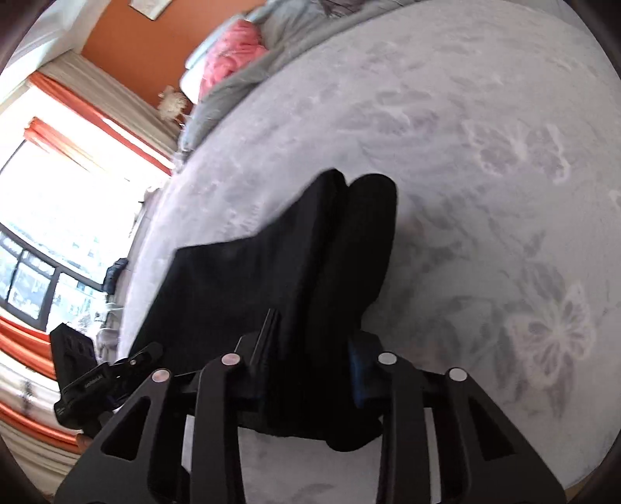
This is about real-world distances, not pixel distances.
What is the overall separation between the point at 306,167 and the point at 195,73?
175.3cm

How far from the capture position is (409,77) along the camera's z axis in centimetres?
27.3

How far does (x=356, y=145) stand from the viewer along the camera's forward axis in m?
0.268

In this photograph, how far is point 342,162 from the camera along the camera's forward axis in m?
0.268

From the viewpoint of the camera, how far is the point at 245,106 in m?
0.769

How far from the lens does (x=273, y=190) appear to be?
334mm

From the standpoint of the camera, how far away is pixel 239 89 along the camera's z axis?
86.5 cm

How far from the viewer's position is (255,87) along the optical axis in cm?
88.1

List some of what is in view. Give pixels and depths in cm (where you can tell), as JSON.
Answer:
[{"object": "pants", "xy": [271, 271]}, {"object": "pink pillow", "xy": [232, 58], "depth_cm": 85.4}]

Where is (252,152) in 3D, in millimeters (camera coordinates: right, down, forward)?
(-122, -209, 464)

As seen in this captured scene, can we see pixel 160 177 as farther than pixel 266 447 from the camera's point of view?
Yes

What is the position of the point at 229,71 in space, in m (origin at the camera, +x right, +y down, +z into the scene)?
(-0.390, -0.873, 0.872)

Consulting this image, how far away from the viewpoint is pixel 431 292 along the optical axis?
15.1cm

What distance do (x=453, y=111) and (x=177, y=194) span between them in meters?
0.843

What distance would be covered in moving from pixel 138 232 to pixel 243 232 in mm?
1653

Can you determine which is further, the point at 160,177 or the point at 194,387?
the point at 160,177

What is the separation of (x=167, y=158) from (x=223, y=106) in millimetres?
1128

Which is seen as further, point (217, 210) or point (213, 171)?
point (213, 171)
